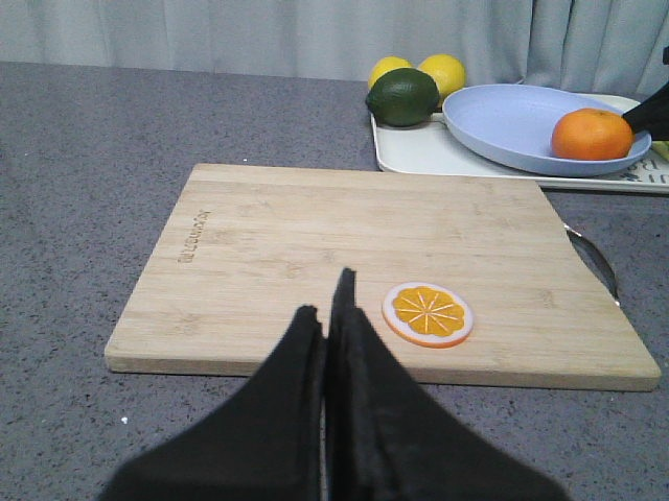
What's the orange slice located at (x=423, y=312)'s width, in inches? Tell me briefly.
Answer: The span of the orange slice located at (x=423, y=312) from edge to edge is 2.3 in.
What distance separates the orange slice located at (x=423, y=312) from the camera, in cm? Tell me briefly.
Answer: From the viewpoint of this photo, the orange slice located at (x=423, y=312) is 33.1 cm away.
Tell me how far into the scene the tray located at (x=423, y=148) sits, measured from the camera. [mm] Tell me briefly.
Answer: The distance from the camera to the tray located at (x=423, y=148) is 581 mm.
